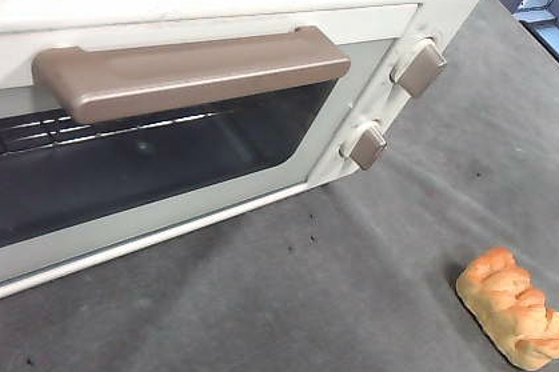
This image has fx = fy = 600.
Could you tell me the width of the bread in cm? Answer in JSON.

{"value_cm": 5.8}

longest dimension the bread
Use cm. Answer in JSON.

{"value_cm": 10.1}

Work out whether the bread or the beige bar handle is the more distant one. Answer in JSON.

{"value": "bread"}

